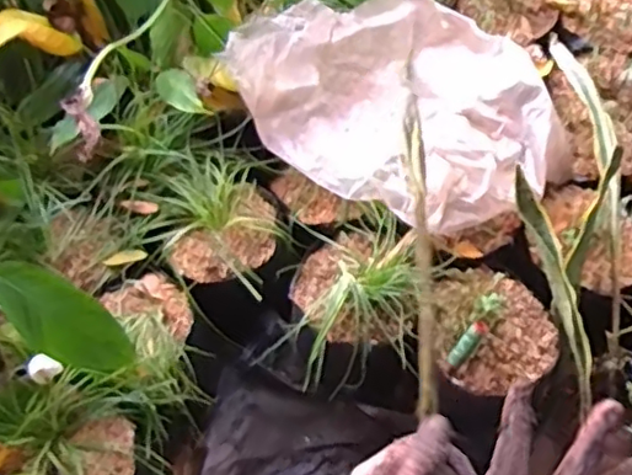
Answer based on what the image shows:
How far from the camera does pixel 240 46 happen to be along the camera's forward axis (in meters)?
0.847

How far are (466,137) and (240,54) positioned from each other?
0.289 meters

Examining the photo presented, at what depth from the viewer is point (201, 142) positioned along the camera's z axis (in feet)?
2.996

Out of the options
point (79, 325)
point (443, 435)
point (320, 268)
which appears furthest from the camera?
point (320, 268)

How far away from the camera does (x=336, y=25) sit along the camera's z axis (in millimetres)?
911

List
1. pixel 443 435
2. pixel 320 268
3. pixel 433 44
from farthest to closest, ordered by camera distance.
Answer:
pixel 433 44 > pixel 320 268 > pixel 443 435

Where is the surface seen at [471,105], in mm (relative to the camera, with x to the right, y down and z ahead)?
(194, -165, 879)

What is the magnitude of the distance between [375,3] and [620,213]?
1.326ft

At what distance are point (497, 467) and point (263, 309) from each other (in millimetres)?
559

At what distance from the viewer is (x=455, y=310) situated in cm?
77.5

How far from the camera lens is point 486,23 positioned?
1021mm

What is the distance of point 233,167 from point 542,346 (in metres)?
0.426

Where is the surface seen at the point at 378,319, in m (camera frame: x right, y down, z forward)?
(0.068, 0.090, 0.779)

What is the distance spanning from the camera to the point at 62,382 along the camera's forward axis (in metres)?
0.705

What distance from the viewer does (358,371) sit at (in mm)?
786

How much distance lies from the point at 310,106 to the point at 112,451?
47.6 centimetres

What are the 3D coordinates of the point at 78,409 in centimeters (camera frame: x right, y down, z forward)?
(-24.7, 17.8, 73.6)

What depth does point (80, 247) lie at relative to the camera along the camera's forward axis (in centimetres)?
87.6

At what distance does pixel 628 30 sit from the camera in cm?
105.5

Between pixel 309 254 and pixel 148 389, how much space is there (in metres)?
0.236

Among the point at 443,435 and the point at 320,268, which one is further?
the point at 320,268

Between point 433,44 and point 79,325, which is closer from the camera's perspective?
point 79,325

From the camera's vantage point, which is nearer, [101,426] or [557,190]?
[101,426]
